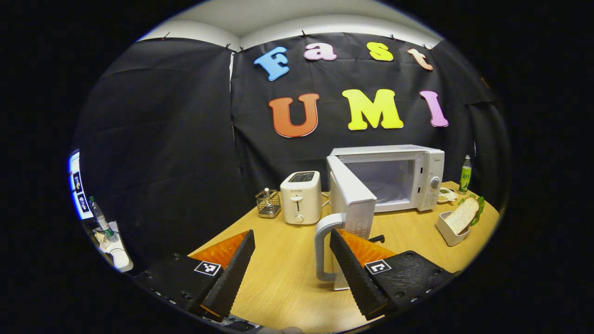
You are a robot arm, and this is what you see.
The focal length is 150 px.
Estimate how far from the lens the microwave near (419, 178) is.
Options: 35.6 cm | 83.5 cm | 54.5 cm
35.6 cm
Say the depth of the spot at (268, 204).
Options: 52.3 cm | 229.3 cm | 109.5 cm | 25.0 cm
52.3 cm
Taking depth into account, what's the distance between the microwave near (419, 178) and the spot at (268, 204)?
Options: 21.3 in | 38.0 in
21.3 in
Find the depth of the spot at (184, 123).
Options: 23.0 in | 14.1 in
23.0 in
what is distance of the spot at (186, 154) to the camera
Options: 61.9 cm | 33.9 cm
61.9 cm
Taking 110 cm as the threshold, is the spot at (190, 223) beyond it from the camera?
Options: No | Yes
No
